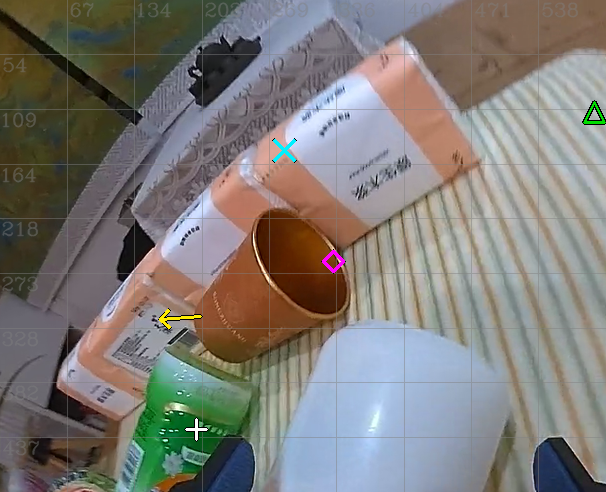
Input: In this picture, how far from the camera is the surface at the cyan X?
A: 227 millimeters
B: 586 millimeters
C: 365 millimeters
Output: A
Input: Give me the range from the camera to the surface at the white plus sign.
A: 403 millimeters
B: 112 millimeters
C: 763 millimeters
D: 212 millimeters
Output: D
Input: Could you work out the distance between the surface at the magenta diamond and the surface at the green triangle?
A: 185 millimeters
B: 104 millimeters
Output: A
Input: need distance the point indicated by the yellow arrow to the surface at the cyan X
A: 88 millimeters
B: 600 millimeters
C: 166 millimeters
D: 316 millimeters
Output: C
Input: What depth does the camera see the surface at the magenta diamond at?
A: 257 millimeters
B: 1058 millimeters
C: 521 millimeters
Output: A
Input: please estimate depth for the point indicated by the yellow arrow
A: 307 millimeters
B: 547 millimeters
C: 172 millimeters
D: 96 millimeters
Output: A
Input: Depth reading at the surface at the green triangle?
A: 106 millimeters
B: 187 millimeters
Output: B
